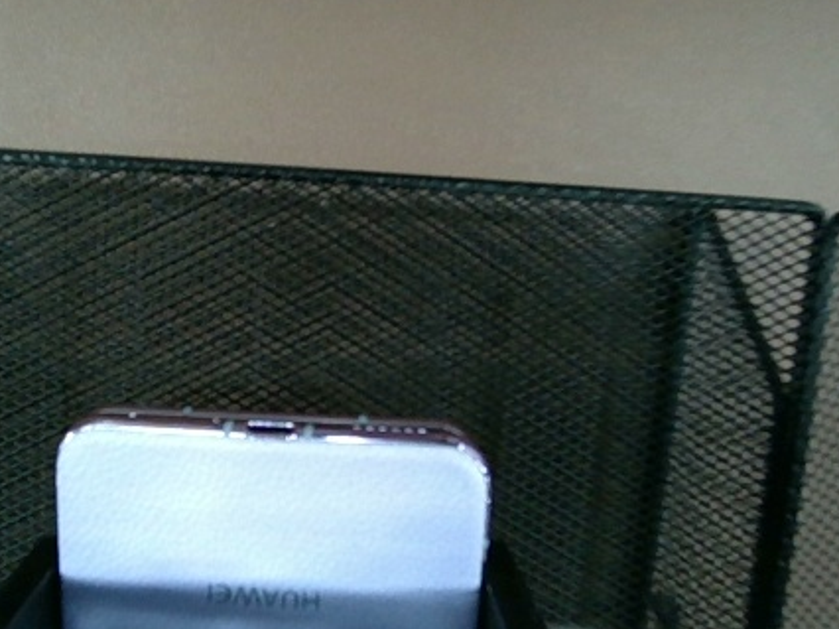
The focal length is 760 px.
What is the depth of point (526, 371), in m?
0.247
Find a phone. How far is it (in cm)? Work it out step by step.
Position in the image: (270, 572)
Opposite edges: (62, 584), (479, 584)
Apparent span = 479 − 62 = 417 px
Real span ≈ 7.3 cm
Depth = focal length × real span / apparent span = 760 × 7.3 / 417 = 13.3 cm
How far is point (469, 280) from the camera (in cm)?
24.2
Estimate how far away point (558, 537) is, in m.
0.256
